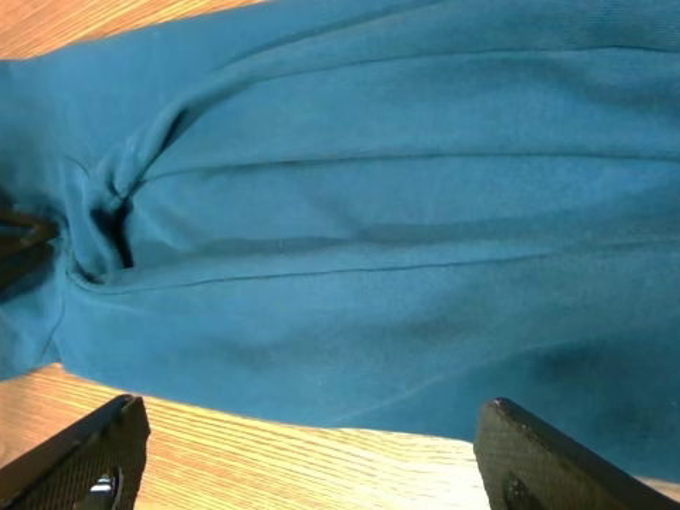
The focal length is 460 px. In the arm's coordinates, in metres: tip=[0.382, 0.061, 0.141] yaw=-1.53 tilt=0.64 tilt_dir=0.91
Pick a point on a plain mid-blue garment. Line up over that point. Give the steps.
Plain mid-blue garment: pixel (407, 204)
Going straight down, the gripper lands at: (464, 315)
Error right in the picture ~ -0.030 m
Error up in the picture ~ 0.055 m
Picture right, in the arm's axes = (cos(yaw), sin(yaw)) = (cos(-1.53), sin(-1.53)) = (0.041, -0.999)
Picture up, in the arm's axes = (-sin(yaw), cos(yaw)) = (0.999, 0.041)
Move = error right * picture right + error up * picture up = -0.030 * (0.041, -0.999) + 0.055 * (0.999, 0.041) = (0.054, 0.032) m
Target = tip + move = (0.382, 0.061) + (0.054, 0.032) = (0.436, 0.093) m
Length of the move = sqrt(0.054**2 + 0.032**2) = 0.063 m
Lined up before the move (within 0.02 m)? 0.063 >= 0.02, so no
